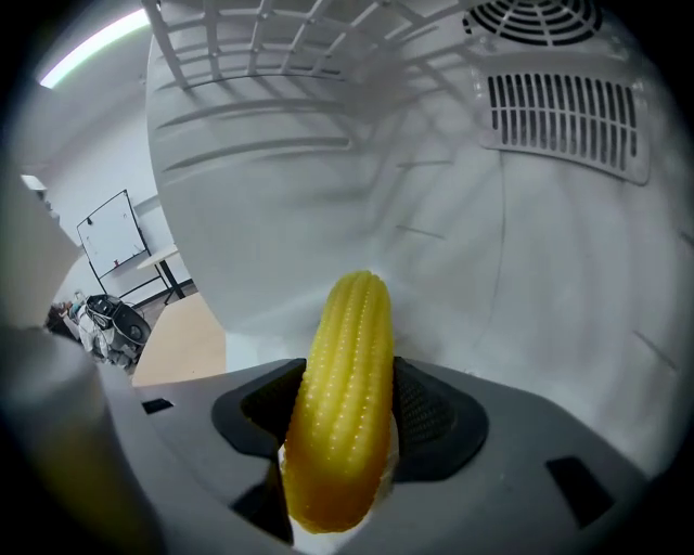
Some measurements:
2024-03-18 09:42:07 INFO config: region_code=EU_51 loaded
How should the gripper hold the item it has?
Gently but firmly, around its middle.

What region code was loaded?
EU_51

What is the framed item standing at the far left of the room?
It is a whiteboard on a dark-framed stand.

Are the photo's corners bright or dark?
The corners are dark, with a heavy vignette around the round lens view.

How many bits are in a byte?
Eight bits

At what distance from the camera does the yellow corn near <342, 402> appear (centimeters)? Just the number.
6.8

